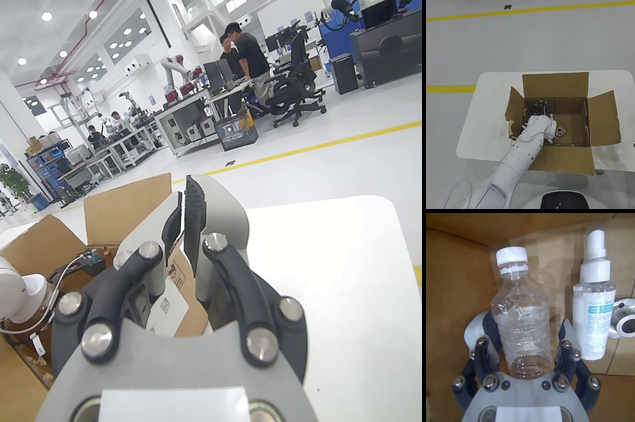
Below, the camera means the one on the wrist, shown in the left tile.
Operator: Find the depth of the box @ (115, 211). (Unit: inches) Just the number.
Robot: 16.7
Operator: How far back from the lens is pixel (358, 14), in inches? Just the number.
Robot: 98.2
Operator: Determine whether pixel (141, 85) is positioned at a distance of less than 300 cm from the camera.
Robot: No.
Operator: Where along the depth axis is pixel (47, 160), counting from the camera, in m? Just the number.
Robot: 3.946
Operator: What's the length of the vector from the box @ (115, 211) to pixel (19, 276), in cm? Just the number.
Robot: 18.6
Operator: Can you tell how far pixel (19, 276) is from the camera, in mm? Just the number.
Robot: 298
